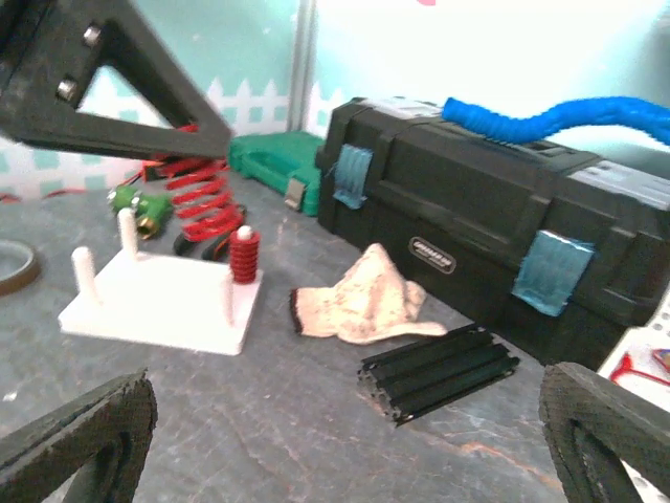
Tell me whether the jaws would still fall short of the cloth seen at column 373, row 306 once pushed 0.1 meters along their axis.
yes

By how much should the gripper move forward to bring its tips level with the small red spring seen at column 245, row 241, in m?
Roughly 0.289 meters.

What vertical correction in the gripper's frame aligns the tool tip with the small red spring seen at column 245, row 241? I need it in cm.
In the gripper's frame, the vertical correction needed to align with the small red spring seen at column 245, row 241 is 10.1 centimeters down.

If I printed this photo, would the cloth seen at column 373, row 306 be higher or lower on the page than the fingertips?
The cloth seen at column 373, row 306 is higher in the photo.

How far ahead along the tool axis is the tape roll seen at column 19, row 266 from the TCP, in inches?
Estimated 11.0 inches.

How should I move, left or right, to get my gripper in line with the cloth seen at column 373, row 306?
Easy: right.

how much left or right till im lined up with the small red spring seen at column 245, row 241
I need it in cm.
9.2 centimeters to the left, approximately.

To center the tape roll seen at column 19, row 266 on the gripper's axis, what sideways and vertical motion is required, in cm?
Aligning the claw with the tape roll seen at column 19, row 266 in the end effector's frame takes 32.3 centimeters to the left and 12.6 centimeters down.

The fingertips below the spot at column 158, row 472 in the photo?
No.

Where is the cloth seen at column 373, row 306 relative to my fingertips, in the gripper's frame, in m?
In the end effector's frame, the offset from the fingertips to the cloth seen at column 373, row 306 is 0.035 meters to the right, 0.162 meters down and 0.269 meters forward.

